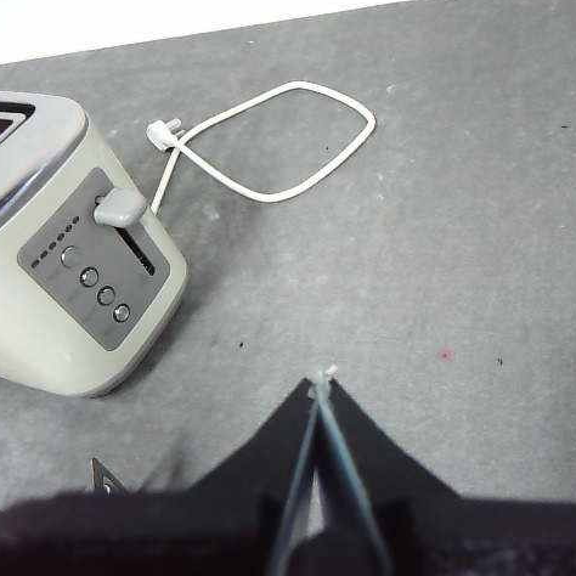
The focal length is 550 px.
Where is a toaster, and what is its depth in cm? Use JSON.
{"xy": [40, 297], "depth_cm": 34.2}
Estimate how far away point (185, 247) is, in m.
0.523
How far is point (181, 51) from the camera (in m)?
0.777
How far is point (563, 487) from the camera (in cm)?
31.8
